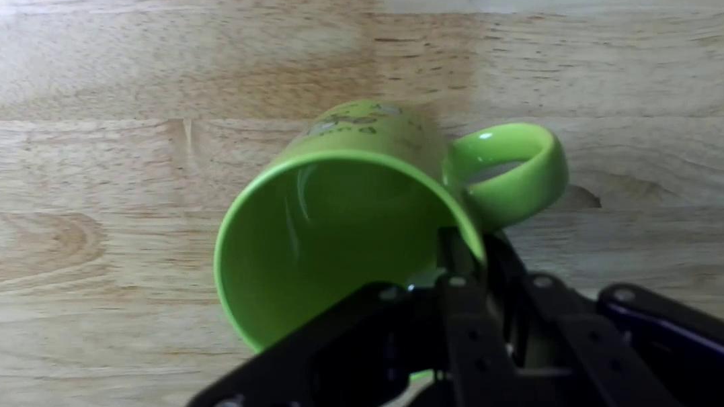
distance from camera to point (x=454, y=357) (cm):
9
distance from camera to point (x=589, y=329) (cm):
10
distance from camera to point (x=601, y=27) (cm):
24
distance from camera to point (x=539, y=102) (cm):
25
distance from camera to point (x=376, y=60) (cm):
25
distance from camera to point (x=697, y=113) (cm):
25
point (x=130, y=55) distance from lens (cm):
25
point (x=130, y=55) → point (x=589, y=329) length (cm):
24
